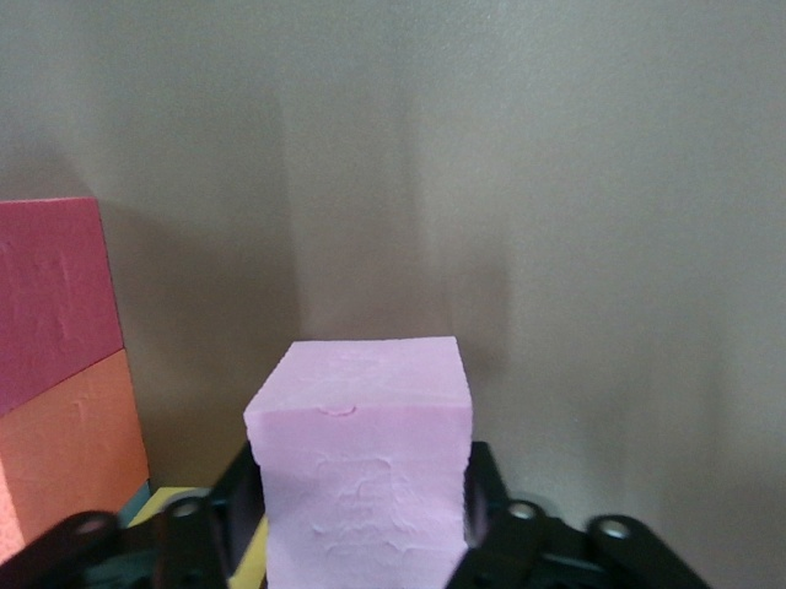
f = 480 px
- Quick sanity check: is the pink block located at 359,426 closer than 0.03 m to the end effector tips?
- No
